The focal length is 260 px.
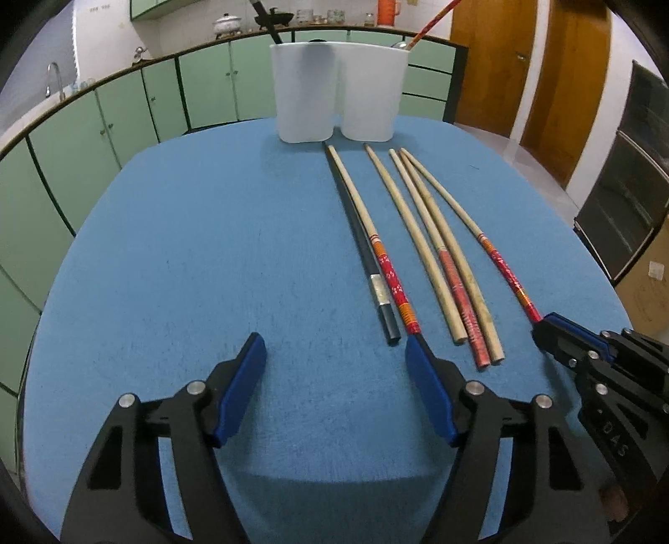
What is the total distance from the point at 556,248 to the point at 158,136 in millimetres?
2052

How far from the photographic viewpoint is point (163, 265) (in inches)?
6.00

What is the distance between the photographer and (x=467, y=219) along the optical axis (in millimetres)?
183

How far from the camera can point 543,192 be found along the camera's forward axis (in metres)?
1.28

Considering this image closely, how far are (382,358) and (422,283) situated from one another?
5.4 centimetres

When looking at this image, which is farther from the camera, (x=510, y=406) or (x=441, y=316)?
(x=441, y=316)

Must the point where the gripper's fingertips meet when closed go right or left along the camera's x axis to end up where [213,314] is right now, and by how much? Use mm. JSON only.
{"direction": "left", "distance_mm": 68}

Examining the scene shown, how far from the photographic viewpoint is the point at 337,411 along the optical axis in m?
0.10

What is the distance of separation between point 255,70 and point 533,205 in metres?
1.92

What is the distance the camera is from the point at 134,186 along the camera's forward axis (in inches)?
8.94

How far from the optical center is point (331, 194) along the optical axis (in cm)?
20.1

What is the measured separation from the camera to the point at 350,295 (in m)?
0.14

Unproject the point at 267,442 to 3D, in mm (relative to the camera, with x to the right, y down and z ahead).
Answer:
(-30, 73, 91)

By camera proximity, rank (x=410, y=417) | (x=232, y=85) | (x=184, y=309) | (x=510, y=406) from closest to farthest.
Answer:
(x=510, y=406) → (x=410, y=417) → (x=184, y=309) → (x=232, y=85)

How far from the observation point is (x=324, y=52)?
0.18 meters

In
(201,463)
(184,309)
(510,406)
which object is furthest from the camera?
(184,309)

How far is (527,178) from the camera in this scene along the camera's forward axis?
1374 mm

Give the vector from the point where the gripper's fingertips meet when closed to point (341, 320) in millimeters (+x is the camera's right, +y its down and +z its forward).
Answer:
(3, -11, 1)

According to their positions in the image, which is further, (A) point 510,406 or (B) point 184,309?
(B) point 184,309

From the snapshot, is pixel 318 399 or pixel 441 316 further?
pixel 441 316

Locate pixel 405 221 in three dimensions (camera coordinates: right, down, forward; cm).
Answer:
(5.1, -3.8, 18.2)

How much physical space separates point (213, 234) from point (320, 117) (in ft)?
0.58

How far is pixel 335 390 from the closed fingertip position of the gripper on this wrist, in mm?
28

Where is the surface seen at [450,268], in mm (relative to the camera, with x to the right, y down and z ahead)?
(71, -3, 148)

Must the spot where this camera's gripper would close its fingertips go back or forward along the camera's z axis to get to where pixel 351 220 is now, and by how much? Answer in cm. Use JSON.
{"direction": "forward", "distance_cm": 4.6}

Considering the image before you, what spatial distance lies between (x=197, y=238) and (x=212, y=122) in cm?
209.5

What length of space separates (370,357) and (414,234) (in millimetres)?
91
